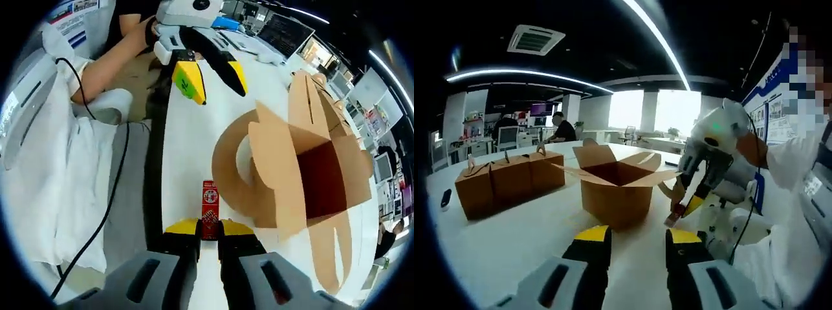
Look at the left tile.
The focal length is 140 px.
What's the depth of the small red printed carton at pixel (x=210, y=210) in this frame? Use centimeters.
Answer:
It's about 11.4 centimeters away.
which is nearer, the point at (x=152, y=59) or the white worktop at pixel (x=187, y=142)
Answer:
I'd say the white worktop at pixel (x=187, y=142).
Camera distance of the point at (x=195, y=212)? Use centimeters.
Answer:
Looks like 14.1 centimeters.
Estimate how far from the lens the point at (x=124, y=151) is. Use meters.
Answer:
About 0.255 meters.
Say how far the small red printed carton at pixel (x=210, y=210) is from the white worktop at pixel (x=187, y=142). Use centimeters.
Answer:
Around 9.6 centimeters, point to point.
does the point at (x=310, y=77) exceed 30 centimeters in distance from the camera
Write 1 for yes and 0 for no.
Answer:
0
